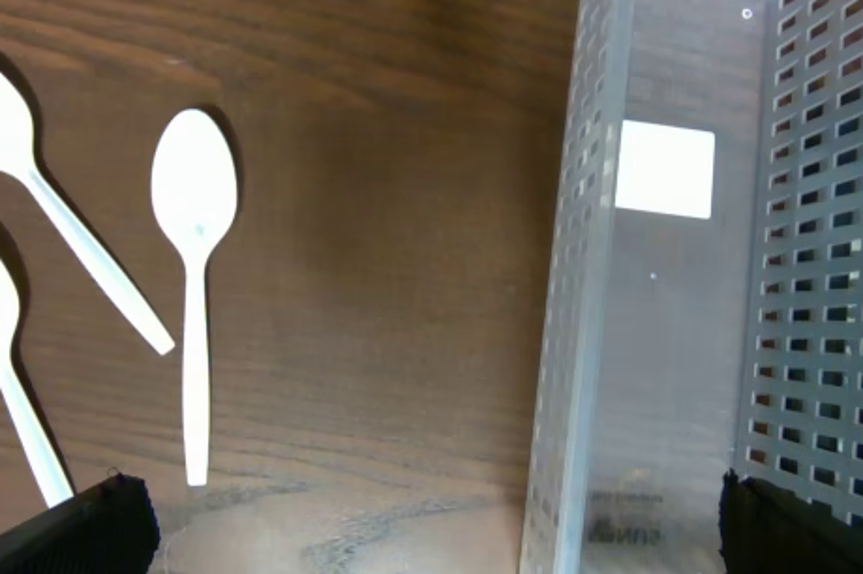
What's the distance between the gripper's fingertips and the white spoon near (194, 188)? 0.231 m.
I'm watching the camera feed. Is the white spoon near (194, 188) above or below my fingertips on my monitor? Above.
